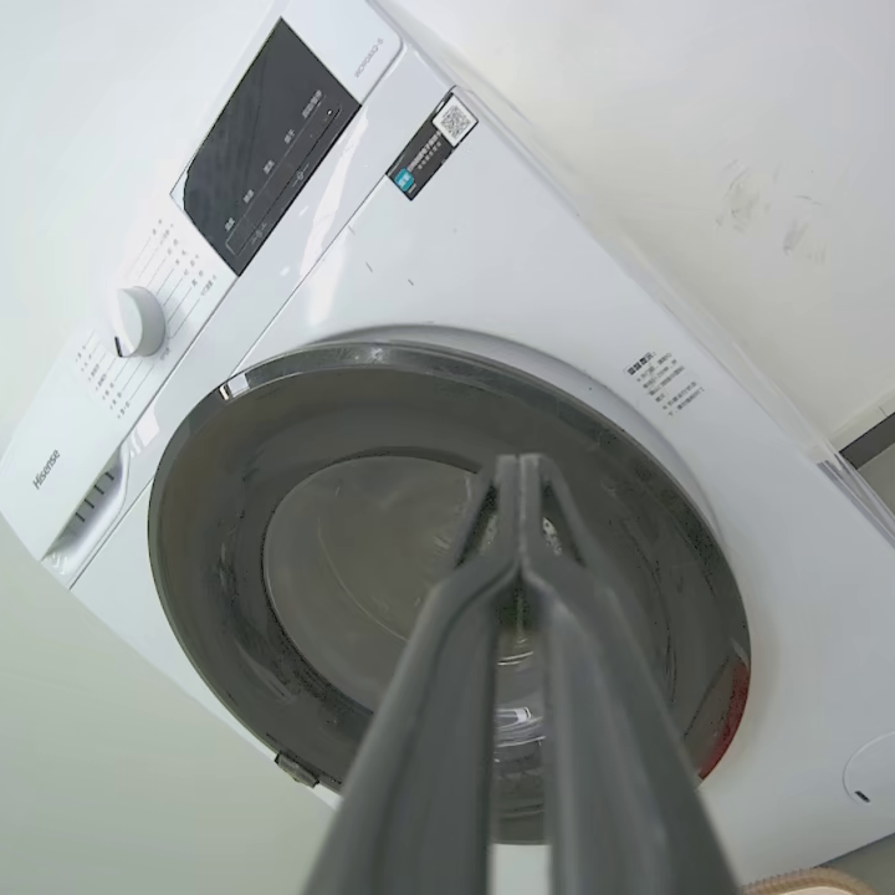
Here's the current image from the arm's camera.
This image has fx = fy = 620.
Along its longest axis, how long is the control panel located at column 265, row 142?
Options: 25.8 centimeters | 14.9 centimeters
14.9 centimeters

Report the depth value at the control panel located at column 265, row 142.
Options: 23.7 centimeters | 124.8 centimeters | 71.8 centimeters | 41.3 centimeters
41.3 centimeters

